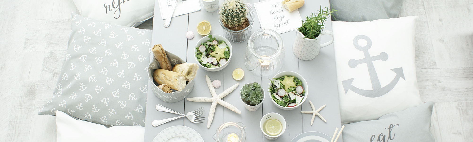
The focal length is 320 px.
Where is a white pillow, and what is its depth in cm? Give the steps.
Location: (378, 70)
Edge pixels: (370, 119), (380, 19)
Apparent size = sqrt((380 - 370)**2 + (119 - 19)**2) = 100 px
True size ~ 40.0 cm
Distance = focal length * true size / apparent size = 320 * 40.0 / 100 = 128.0 cm
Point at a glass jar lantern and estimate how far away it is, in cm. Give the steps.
Location: (264, 53)
Edge pixels: (262, 77), (266, 28)
Apparent size = sqrt((266 - 262)**2 + (77 - 28)**2) = 49 px
True size ~ 18.1 cm
Distance = focal length * true size / apparent size = 320 * 18.1 / 49 = 118.2 cm
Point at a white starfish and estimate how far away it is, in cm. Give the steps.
Location: (215, 99)
Edge pixels: (187, 99), (236, 107)
Apparent size = sqrt((236 - 187)**2 + (107 - 99)**2) = 50 px
True size ~ 18.1 cm
Distance = focal length * true size / apparent size = 320 * 18.1 / 50 = 115.8 cm
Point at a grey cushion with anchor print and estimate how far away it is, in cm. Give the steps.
Location: (103, 73)
Edge pixels: (90, 121), (116, 25)
Apparent size = sqrt((116 - 90)**2 + (121 - 25)**2) = 99 px
True size ~ 40.9 cm
Distance = focal length * true size / apparent size = 320 * 40.9 / 99 = 132.2 cm
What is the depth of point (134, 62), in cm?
132.4
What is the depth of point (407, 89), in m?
1.25
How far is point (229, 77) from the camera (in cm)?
121.3
